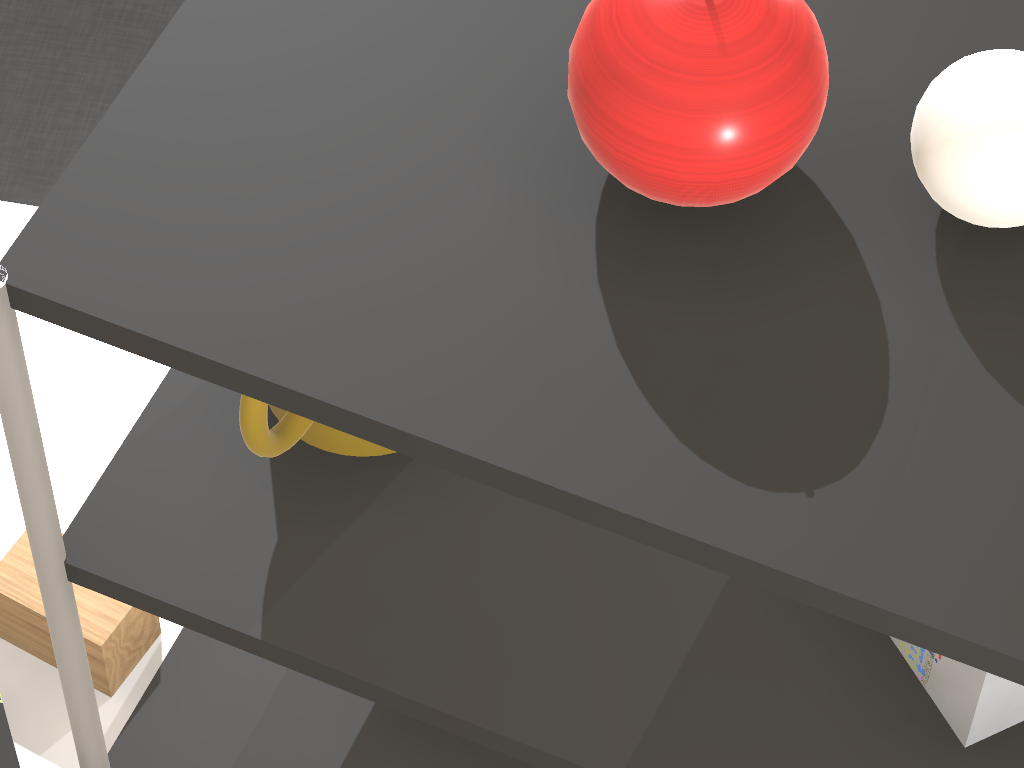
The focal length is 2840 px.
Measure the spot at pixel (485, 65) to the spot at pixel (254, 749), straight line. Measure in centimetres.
34.8

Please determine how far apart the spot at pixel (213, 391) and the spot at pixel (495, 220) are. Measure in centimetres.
20.0

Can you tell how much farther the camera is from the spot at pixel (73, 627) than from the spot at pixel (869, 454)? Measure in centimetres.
19.9

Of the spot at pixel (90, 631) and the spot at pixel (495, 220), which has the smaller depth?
spot at pixel (495, 220)

